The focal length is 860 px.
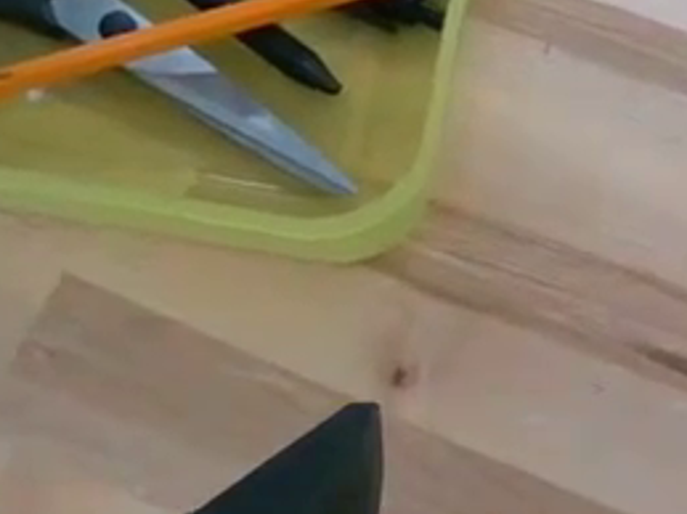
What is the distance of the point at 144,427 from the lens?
22.6 centimetres

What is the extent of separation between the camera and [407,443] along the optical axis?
21.3 cm

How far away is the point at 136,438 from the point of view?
0.225 meters

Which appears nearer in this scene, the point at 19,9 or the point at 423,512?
the point at 423,512

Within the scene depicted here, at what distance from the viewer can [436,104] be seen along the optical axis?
0.220 meters

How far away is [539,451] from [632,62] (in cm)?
11.2

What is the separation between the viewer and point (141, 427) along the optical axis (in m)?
0.226

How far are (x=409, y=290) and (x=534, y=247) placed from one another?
0.114ft

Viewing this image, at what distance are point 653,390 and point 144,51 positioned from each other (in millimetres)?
160

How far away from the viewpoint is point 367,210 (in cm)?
23.2

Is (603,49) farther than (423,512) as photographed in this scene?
Yes

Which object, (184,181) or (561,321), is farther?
(184,181)

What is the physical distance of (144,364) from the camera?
0.231 meters

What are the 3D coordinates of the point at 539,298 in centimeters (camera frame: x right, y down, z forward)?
(5.1, 1.1, 21.9)

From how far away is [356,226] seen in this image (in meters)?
0.230

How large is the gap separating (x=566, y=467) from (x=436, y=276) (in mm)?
59

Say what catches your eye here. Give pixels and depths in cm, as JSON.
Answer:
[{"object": "orange pencil", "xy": [115, 46], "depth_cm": 24.3}]

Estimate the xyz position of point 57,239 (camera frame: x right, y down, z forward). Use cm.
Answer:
(-7.5, -0.4, 24.7)
